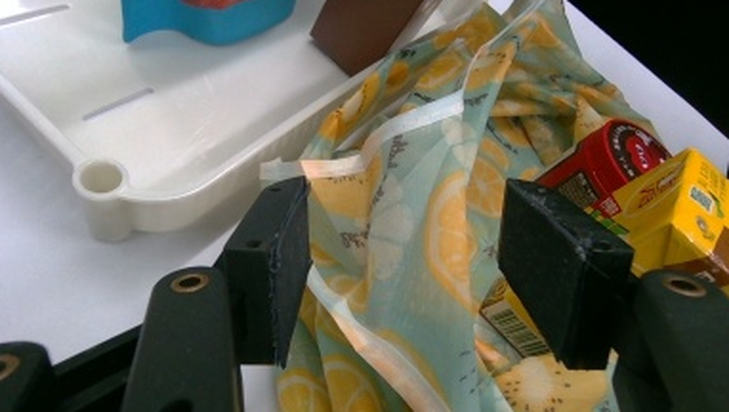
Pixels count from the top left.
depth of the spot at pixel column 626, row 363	7 centimetres
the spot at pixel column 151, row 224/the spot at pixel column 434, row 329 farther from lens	The spot at pixel column 151, row 224
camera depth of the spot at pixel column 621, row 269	7 centimetres
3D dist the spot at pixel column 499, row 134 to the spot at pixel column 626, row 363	26 centimetres
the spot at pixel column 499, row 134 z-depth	31 centimetres
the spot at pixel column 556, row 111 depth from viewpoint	30 centimetres
